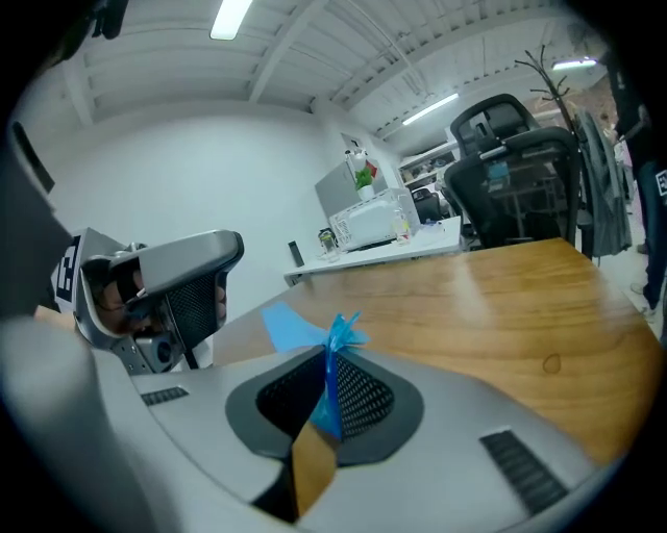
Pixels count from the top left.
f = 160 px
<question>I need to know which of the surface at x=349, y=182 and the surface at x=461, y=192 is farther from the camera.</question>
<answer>the surface at x=349, y=182</answer>
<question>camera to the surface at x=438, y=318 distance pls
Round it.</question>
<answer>20 centimetres</answer>
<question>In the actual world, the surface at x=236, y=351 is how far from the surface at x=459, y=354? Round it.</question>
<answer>44 centimetres</answer>
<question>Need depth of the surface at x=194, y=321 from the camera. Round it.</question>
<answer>10 centimetres</answer>
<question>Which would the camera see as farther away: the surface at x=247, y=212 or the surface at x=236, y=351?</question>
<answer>the surface at x=247, y=212</answer>
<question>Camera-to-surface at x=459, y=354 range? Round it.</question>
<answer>13 centimetres</answer>
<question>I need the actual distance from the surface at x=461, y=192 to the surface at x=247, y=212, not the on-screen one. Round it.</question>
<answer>136 centimetres</answer>
